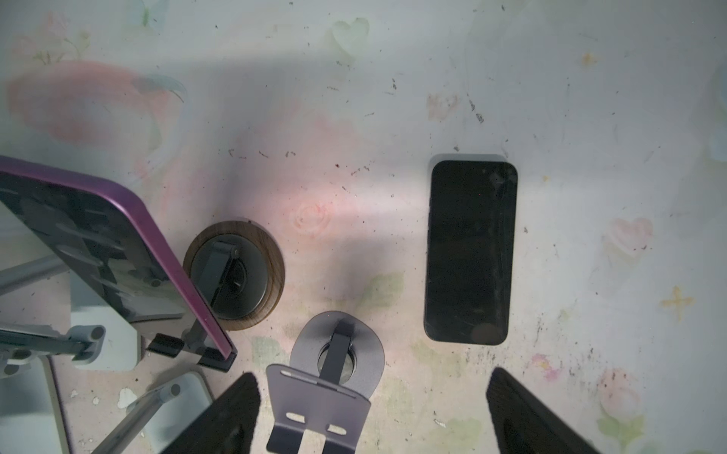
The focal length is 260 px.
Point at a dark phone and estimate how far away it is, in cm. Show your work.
Position in the image: (473, 186)
Edge pixels: (428, 249), (512, 254)
Apparent size = √((512 − 428)² + (254 − 249)²) = 84 px
True size ≈ 7.2 cm
Depth = focal length × true size / apparent size = 260 × 7.2 / 84 = 22.3 cm
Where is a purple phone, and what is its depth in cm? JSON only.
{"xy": [87, 216], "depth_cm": 10.8}
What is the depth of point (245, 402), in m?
0.09
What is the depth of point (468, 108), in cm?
23.0
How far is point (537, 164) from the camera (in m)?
0.23
